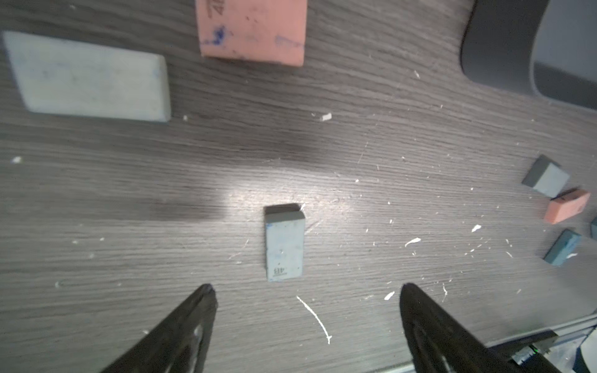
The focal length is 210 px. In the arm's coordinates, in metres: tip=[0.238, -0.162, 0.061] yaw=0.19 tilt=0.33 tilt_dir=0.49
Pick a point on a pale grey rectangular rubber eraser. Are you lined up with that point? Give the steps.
Pale grey rectangular rubber eraser: pixel (284, 224)
Going straight down, the gripper lands at: (283, 240)
Error right in the picture ~ 0.001 m
Error up in the picture ~ 0.010 m
Picture right, in the arm's axes = (cos(yaw), sin(yaw)) = (cos(0.19), sin(0.19)) = (0.982, 0.189)
Picture up, in the arm's axes = (-sin(yaw), cos(yaw)) = (-0.189, 0.982)
Move = error right * picture right + error up * picture up = 0.001 * (0.982, 0.189) + 0.010 * (-0.189, 0.982) = (-0.001, 0.010) m
New position = tip + move = (0.238, -0.162) + (-0.001, 0.010) = (0.237, -0.152) m
Length of the move = sqrt((-0.001)**2 + 0.010**2) = 0.010 m
Lined up (within 0.02 m)? 0.010 < 0.02, so yes
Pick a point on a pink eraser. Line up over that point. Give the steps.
Pink eraser: pixel (256, 30)
Going straight down, the gripper lands at: (283, 240)
Error right in the picture ~ -0.009 m
Error up in the picture ~ 0.105 m
Picture right, in the arm's axes = (cos(yaw), sin(yaw)) = (cos(0.19), sin(0.19)) = (0.982, 0.189)
Picture up, in the arm's axes = (-sin(yaw), cos(yaw)) = (-0.189, 0.982)
Move = error right * picture right + error up * picture up = -0.009 * (0.982, 0.189) + 0.105 * (-0.189, 0.982) = (-0.029, 0.101) m
New position = tip + move = (0.238, -0.162) + (-0.029, 0.101) = (0.209, -0.061) m
Length of the move = sqrt((-0.029)**2 + 0.101**2) = 0.105 m
Already lined up (within 0.02 m)? 0.105 >= 0.02, so no
